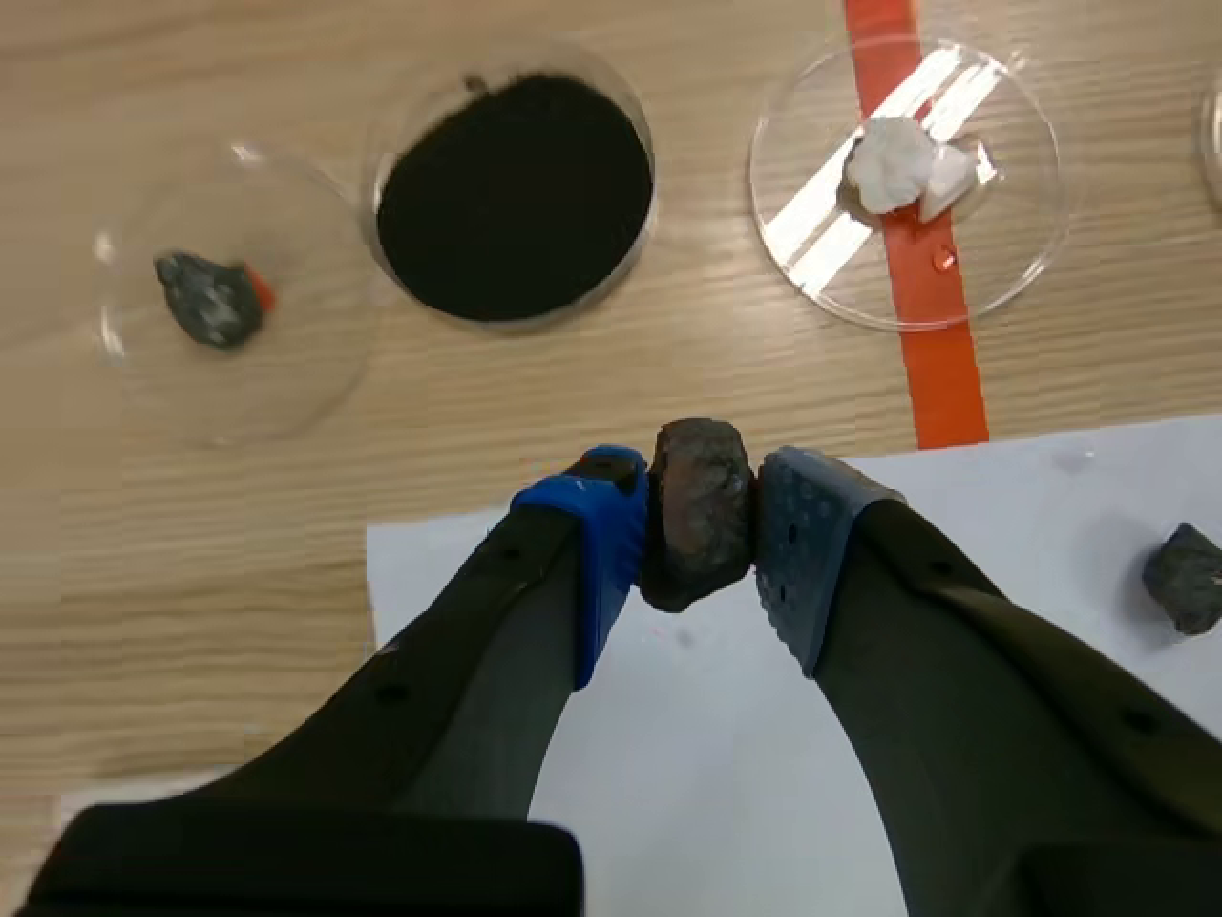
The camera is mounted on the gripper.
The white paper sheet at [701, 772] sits 211 mm from the camera.
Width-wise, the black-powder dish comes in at 82 mm.
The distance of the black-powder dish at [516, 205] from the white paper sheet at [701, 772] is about 173 mm.
